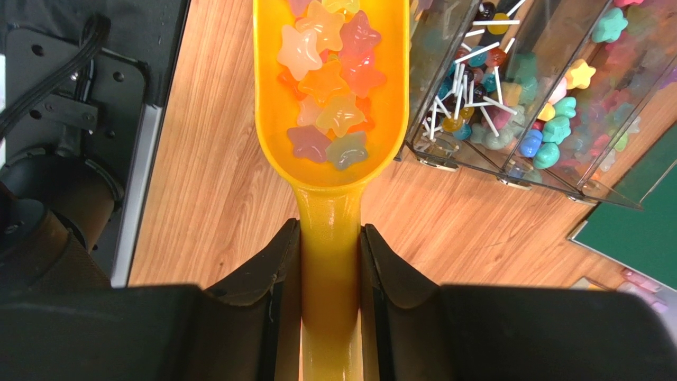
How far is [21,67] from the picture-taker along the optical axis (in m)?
0.199

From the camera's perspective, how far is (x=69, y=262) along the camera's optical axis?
0.147 metres

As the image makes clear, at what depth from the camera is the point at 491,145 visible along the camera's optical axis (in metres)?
0.275

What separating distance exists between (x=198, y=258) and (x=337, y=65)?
25.9 cm

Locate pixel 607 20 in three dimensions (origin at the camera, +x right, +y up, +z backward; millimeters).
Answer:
(208, 128, -257)

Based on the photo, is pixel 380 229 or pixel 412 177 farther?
pixel 380 229

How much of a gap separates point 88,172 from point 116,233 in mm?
71

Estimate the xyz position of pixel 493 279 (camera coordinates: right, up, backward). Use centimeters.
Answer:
(19.6, -11.0, -41.6)

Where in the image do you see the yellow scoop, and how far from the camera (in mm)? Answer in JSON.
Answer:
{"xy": [330, 119], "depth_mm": 107}

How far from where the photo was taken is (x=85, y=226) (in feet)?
0.637

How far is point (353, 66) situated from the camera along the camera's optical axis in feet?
0.344

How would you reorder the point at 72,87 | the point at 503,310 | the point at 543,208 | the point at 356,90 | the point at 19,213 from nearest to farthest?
1. the point at 503,310
2. the point at 356,90
3. the point at 19,213
4. the point at 72,87
5. the point at 543,208

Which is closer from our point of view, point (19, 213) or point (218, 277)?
point (19, 213)

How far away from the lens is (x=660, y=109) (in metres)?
0.331

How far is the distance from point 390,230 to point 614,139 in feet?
0.701

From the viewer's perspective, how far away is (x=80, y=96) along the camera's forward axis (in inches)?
8.44

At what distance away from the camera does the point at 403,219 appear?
33.6 cm

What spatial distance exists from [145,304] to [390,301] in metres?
0.042
